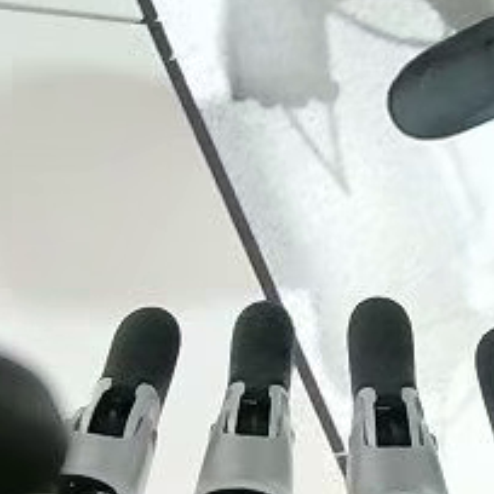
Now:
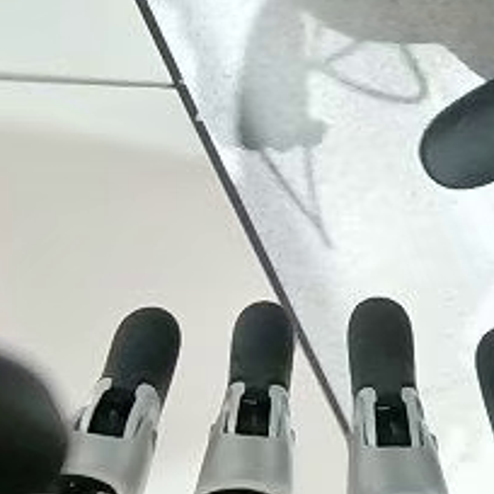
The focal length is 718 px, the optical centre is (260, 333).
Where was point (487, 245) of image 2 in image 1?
[449, 197]
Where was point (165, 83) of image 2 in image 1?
[137, 18]
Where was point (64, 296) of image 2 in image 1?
[15, 221]
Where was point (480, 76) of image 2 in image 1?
[450, 26]
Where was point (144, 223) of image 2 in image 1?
[103, 157]
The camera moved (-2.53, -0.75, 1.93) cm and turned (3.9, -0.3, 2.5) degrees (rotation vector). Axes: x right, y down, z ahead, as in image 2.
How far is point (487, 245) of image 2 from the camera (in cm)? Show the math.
Same point in image 1: (449, 197)
Lens distortion: small
Without the rotation = (449, 197) rotated by (-3.9, 0.3, -2.5) degrees = (446, 239)
Parallax in x = 446 - 487 = -41 px
Pixels from centre = 446 - 260 = 186 px
Depth = (focal length * move right - pixels from centre * move ahead) / parallax = (718 * (-2.53) - 186 * 1.93) / (-41) = (-1816.54 - 358.98) / (-41) = -2175.52 / (-41) = 53.1 cm
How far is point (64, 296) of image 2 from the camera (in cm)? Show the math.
Same point in image 1: (15, 221)
Lens distortion: small
Without the rotation = (15, 221) rotated by (-3.9, 0.3, -2.5) degrees = (18, 281)
Parallax in x = 18 - 64 = -46 px
Pixels from centre = 18 - 260 = -242 px
Depth = (focal length * move right - pixels from centre * move ahead) / parallax = (718 * (-2.53) - (-242) * 1.93) / (-46) = (-1816.54 - (-467.06)) / (-46) = -1349.48 / (-46) = 29.3 cm
